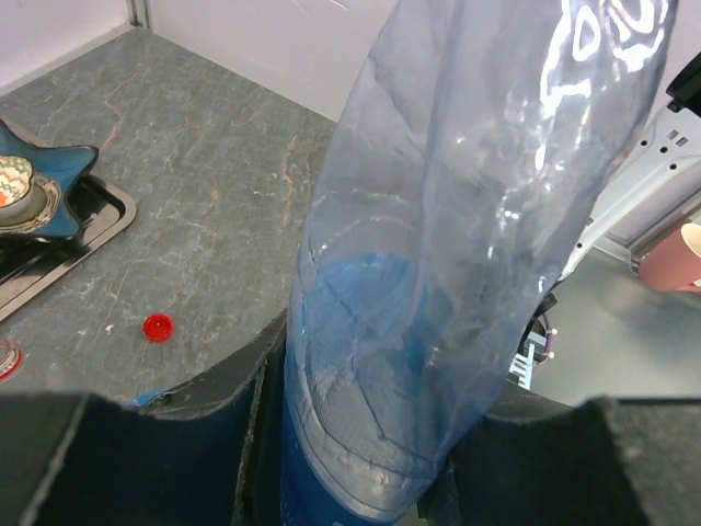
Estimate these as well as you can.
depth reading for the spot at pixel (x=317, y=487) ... 81 millimetres
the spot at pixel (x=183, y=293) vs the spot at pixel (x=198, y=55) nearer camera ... The spot at pixel (x=183, y=293)
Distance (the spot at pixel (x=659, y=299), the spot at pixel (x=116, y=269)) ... 835 millimetres
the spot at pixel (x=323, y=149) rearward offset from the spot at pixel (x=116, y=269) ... 216 millimetres
